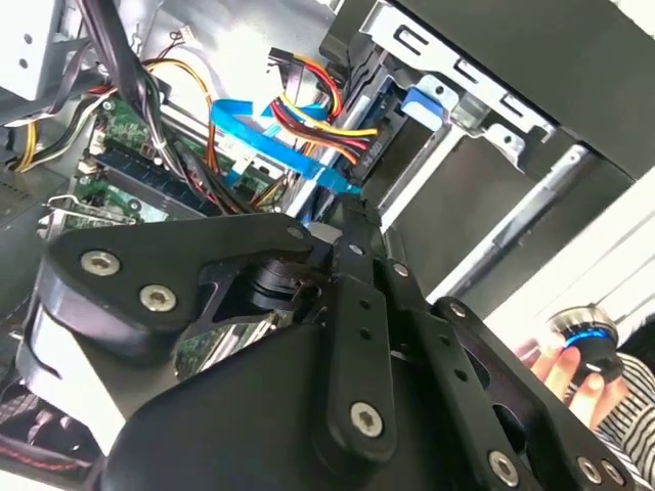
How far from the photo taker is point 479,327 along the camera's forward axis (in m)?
0.113

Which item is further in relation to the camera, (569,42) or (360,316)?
(569,42)

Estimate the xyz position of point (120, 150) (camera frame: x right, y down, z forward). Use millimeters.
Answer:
(-161, -73, 317)

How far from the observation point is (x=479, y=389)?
3.25 inches

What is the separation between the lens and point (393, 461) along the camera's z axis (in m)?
0.066

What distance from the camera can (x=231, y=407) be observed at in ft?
0.202

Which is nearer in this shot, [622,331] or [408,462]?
[408,462]

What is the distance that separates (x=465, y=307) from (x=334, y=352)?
6.5cm

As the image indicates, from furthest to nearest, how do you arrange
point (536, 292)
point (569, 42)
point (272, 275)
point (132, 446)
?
point (536, 292) > point (569, 42) > point (272, 275) > point (132, 446)

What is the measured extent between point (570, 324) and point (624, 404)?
1.320 ft

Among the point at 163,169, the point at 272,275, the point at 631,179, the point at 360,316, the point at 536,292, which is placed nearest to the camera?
the point at 360,316

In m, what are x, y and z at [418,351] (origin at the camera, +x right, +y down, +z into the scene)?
(0.021, 0.024, 0.092)

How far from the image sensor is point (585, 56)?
134 mm

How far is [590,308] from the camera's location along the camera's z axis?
0.406 metres

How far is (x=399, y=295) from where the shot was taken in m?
0.113

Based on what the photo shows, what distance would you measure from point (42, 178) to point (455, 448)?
1.244ft

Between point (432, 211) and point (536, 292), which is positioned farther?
point (536, 292)

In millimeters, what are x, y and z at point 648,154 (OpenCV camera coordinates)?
(120, -33, 150)

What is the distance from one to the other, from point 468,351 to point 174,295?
7.6 cm

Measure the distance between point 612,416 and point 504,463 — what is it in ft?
2.638

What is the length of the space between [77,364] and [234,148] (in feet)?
0.751

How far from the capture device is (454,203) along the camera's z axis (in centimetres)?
26.5

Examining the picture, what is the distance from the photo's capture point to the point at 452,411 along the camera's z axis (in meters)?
0.074
